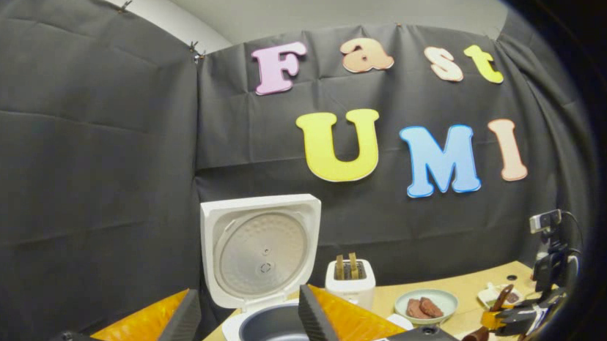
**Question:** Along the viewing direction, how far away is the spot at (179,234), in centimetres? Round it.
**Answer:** About 88 centimetres.

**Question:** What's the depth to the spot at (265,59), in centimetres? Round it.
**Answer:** About 112 centimetres.

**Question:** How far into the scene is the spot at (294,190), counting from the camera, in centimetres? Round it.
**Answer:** About 95 centimetres.

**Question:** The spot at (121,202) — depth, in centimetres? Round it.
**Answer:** About 62 centimetres.

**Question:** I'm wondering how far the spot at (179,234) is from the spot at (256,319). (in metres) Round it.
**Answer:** About 0.67 metres.

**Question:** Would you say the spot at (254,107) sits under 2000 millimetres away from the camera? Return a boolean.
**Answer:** True

